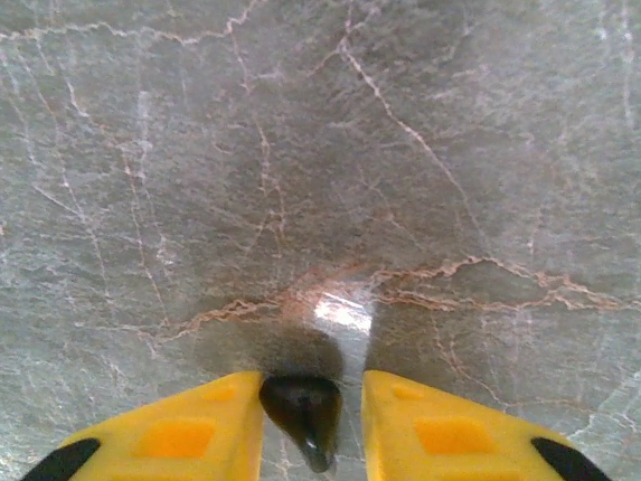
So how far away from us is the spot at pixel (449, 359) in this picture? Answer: 3.5in
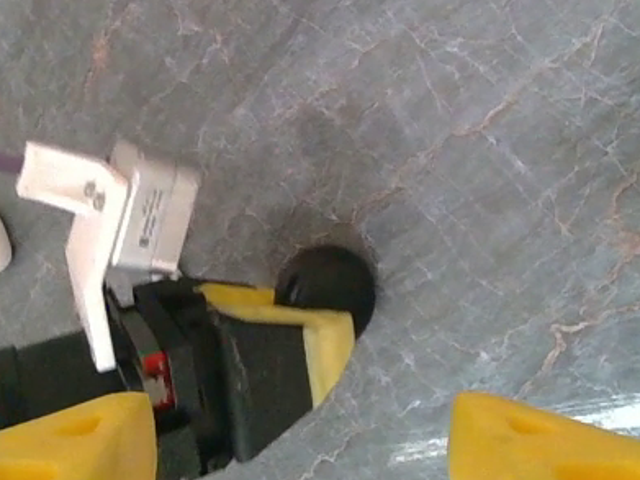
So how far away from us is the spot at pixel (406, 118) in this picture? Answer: 10.9in
